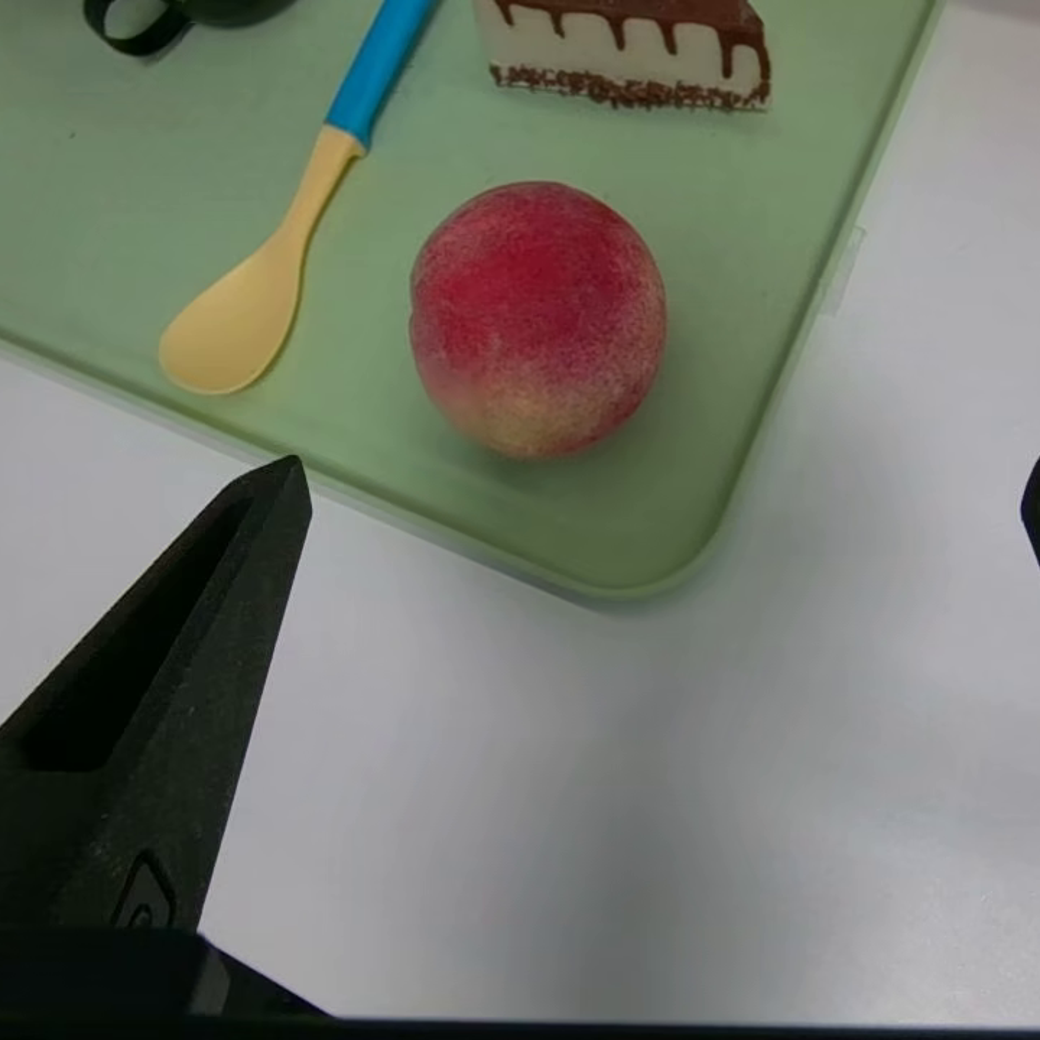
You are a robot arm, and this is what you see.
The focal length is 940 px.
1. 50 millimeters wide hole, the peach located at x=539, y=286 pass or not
no
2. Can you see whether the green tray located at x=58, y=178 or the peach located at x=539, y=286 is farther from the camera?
the green tray
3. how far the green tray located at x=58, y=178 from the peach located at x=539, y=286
9.3 inches
